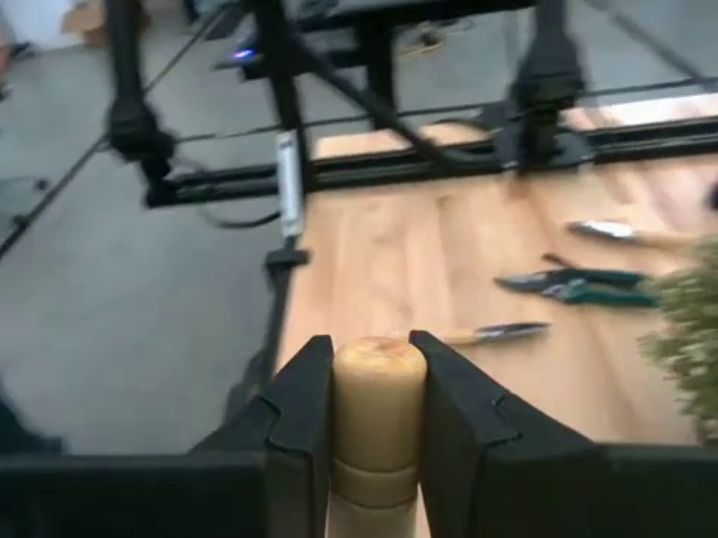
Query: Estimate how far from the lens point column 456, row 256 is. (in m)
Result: I'd say 0.628 meters.
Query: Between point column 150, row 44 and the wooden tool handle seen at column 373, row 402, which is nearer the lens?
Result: The nearer one is the wooden tool handle seen at column 373, row 402.
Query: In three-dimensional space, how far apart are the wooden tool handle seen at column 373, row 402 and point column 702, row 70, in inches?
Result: 137.4 inches
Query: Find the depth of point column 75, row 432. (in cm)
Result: I'd estimate 146.6 centimeters.
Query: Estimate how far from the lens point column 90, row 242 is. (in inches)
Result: 90.1 inches, roughly.
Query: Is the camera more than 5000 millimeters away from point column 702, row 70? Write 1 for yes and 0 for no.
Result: 0
